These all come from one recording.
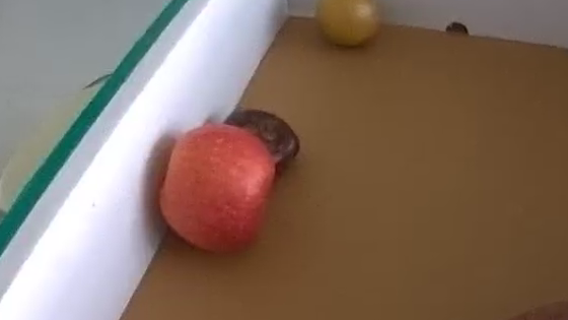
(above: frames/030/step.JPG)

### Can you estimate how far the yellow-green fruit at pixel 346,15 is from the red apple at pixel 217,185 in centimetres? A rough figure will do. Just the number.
21

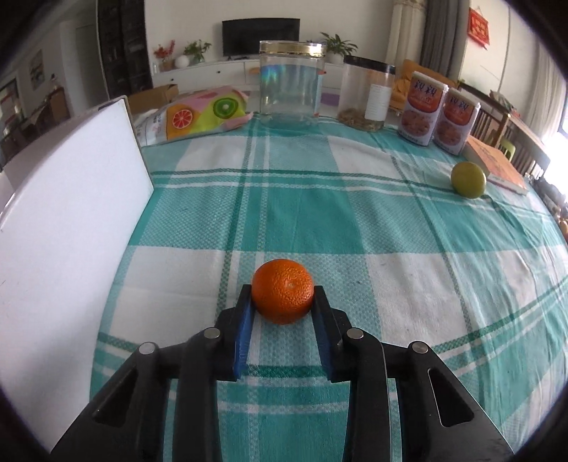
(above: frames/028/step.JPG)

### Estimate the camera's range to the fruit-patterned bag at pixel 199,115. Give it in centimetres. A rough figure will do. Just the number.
24

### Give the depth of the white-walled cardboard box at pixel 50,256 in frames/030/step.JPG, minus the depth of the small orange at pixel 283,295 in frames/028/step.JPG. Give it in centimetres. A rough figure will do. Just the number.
16

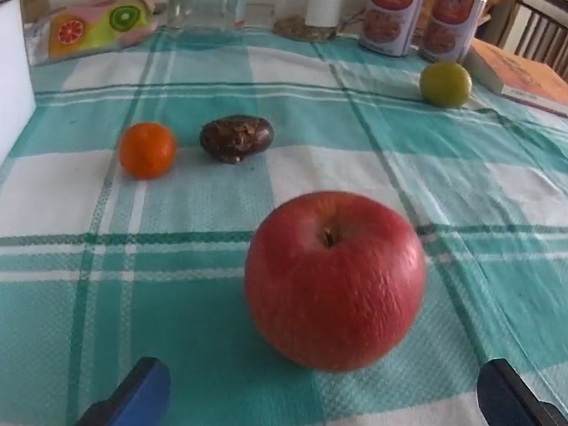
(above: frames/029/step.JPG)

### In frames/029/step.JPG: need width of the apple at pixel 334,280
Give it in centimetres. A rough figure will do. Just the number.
6

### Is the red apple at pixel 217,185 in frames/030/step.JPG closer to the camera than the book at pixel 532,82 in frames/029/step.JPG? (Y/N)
Y.

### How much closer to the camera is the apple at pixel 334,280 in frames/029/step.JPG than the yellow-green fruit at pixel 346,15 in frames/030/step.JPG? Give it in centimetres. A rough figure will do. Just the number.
32

